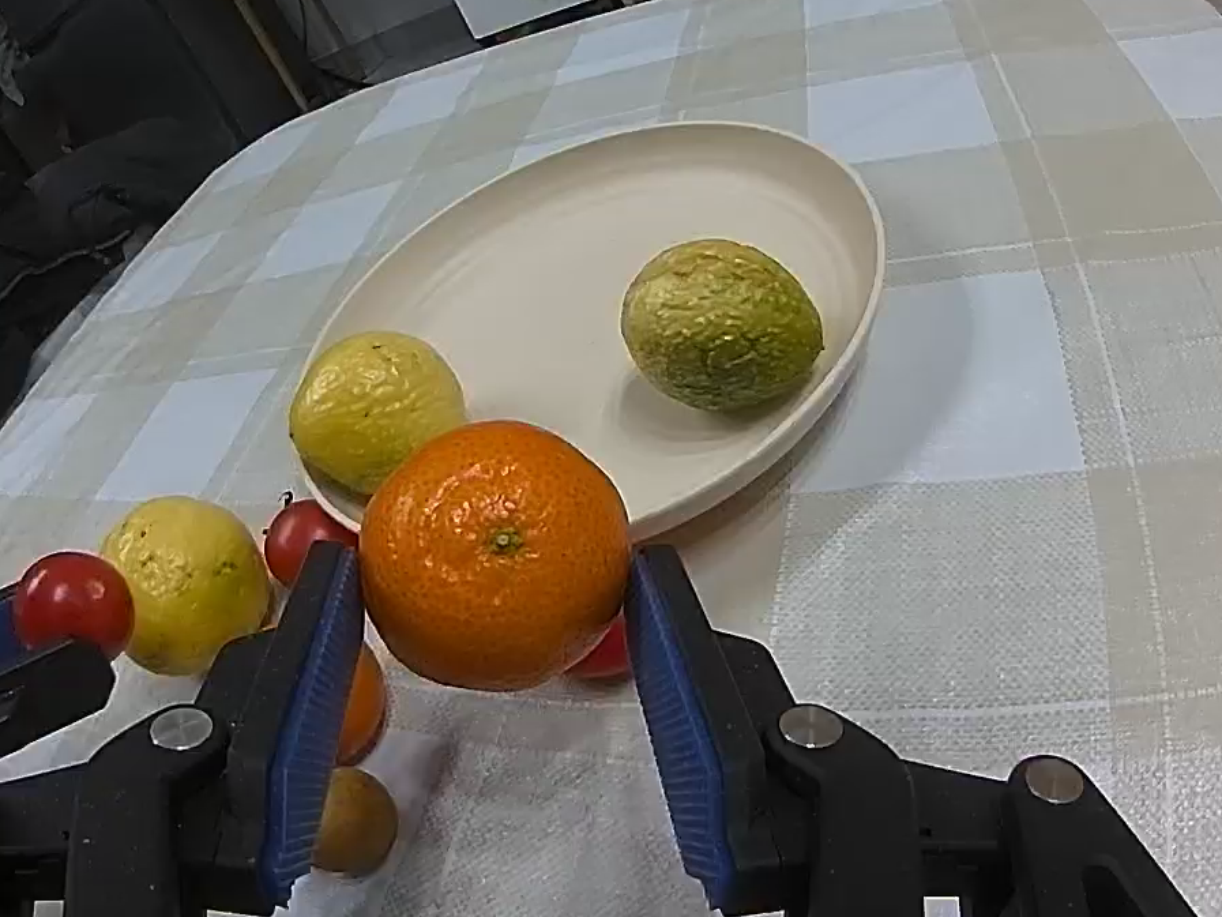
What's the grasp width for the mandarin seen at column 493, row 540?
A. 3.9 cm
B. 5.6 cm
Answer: A.
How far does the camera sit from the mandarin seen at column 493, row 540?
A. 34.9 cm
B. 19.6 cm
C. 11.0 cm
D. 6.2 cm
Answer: C.
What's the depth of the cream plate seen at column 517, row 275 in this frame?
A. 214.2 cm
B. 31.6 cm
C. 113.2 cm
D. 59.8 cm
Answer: B.
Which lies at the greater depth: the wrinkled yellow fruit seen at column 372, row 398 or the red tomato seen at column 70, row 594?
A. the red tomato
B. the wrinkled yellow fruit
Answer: B.
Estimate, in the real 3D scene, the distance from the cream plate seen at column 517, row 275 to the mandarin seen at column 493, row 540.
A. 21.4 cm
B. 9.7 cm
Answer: A.
